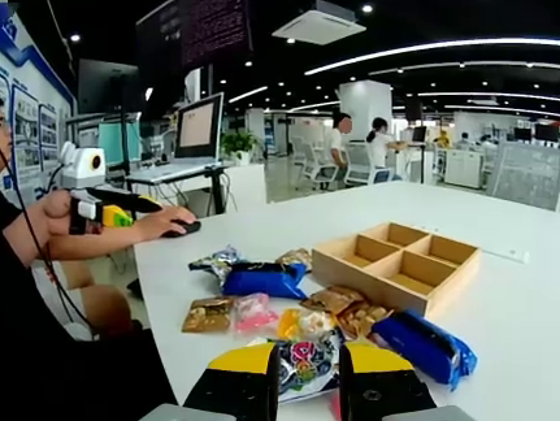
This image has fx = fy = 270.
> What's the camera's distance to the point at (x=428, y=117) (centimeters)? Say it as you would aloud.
Five hundred twenty-seven centimetres.
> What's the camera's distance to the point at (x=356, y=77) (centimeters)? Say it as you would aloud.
Five hundred thirty-one centimetres.
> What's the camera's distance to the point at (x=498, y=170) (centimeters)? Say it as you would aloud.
One hundred seven centimetres.
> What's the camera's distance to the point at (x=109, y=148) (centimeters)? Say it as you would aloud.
One hundred thirty-nine centimetres.
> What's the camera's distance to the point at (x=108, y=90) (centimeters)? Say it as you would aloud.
One hundred thirty-two centimetres.
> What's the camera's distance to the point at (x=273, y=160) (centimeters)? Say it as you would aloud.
Five hundred forty-nine centimetres.
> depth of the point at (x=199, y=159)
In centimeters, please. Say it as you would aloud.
Ninety-five centimetres.
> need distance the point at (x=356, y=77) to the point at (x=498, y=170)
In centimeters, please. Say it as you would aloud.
Five hundred five centimetres.
